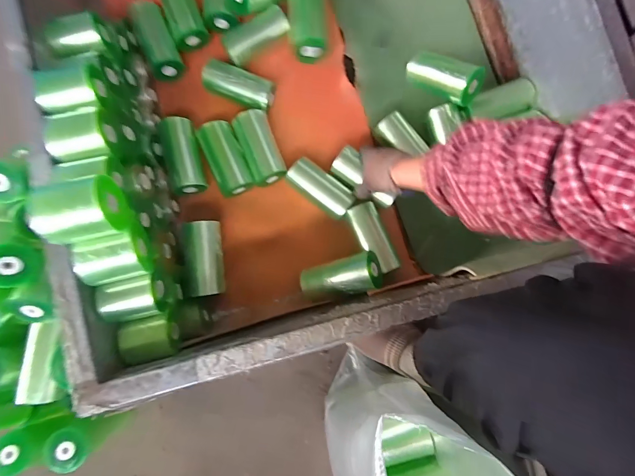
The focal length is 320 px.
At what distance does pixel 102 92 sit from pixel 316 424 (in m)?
0.589

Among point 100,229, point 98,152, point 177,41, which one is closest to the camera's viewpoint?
point 100,229

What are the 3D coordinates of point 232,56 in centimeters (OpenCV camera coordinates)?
(-15.5, -33.0, 58.5)

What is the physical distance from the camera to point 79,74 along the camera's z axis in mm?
404

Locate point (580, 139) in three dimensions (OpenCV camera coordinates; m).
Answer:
(0.200, -0.075, 0.244)

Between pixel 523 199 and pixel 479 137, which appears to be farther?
pixel 479 137

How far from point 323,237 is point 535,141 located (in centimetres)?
35.0

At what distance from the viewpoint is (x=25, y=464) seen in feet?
1.427

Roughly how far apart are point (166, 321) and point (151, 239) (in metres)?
0.119

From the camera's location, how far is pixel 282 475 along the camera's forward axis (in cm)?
53.0

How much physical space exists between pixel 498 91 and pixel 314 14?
0.371 meters

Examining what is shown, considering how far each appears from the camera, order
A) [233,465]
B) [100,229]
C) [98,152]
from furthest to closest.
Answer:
[233,465] > [98,152] > [100,229]

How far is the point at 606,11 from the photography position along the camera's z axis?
0.445 meters

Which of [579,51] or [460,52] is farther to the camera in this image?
[460,52]

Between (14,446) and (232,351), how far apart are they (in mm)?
349

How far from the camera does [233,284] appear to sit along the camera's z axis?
579 mm

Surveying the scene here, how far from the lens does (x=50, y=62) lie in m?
0.439

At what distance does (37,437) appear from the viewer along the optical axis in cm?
46.3

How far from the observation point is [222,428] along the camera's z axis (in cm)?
54.6

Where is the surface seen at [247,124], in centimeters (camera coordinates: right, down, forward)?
(-12.3, -19.8, 56.3)

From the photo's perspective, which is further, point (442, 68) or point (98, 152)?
point (442, 68)

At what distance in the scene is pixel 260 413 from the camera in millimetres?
554

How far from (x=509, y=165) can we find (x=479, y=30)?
21.39 inches
